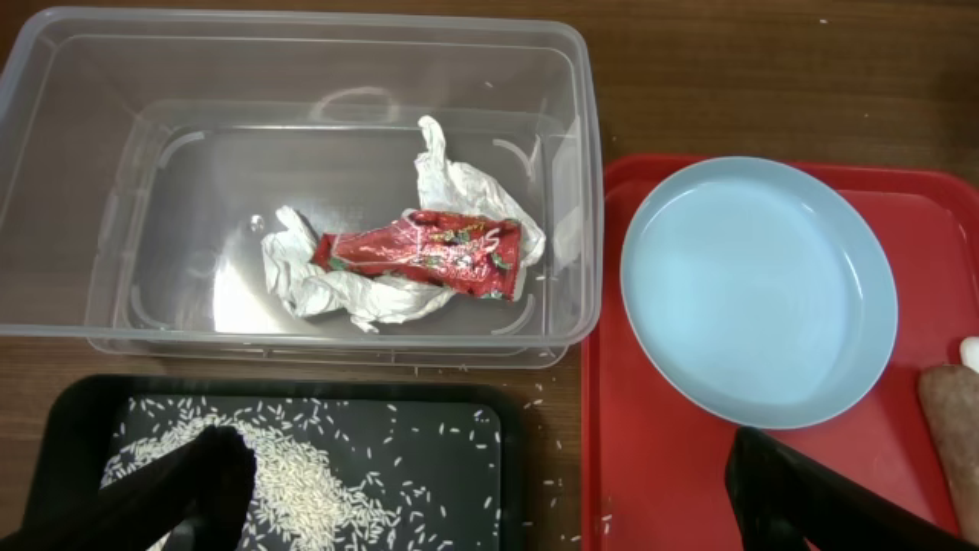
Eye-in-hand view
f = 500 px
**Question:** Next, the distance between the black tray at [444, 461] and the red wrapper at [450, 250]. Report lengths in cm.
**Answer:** 13.5

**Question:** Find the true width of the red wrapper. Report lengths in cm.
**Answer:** 4.8

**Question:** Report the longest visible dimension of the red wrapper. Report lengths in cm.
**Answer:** 13.6

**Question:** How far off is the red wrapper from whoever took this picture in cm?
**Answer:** 32.1

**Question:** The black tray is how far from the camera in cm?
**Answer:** 31.5

